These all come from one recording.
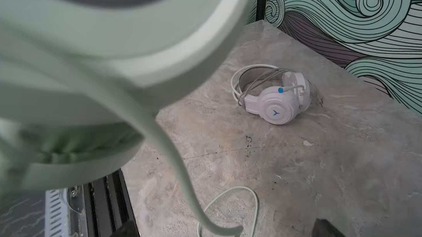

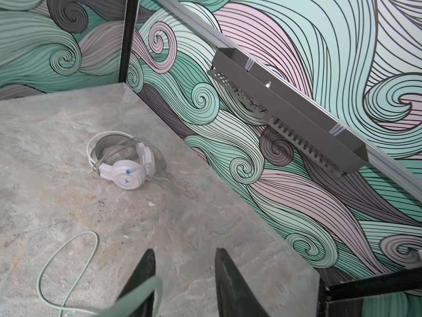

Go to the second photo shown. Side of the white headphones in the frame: left.
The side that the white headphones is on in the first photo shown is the right.
